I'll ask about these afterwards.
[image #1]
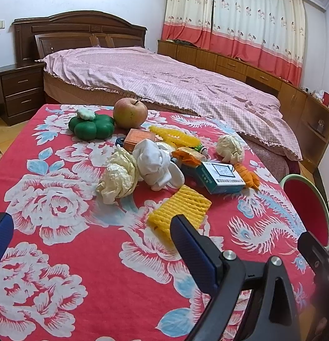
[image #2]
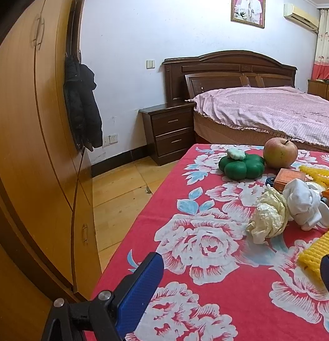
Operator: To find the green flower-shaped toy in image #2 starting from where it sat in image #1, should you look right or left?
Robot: right
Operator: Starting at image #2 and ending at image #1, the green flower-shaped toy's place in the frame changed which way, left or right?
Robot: left
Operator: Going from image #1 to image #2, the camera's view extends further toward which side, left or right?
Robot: left
